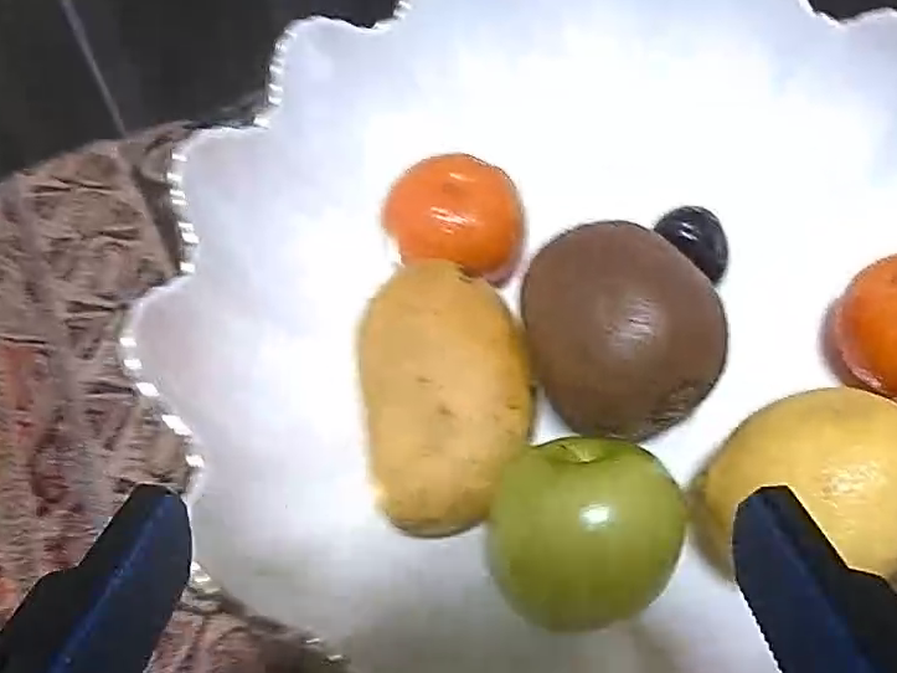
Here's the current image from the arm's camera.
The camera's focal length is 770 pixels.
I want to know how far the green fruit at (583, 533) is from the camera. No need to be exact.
0.16 meters

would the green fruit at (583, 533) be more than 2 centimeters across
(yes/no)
yes

